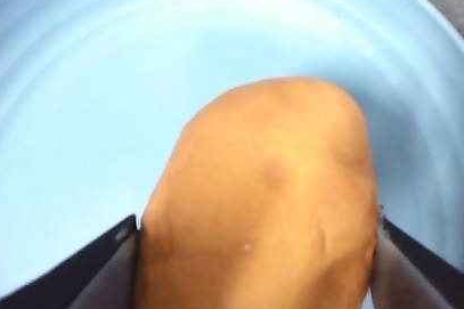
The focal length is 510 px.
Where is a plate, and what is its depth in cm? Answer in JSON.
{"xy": [38, 125], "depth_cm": 18.5}
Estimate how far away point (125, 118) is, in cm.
18.2
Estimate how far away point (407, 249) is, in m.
0.111
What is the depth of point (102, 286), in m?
0.100
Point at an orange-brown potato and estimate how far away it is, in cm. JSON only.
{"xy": [259, 238], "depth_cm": 10.1}
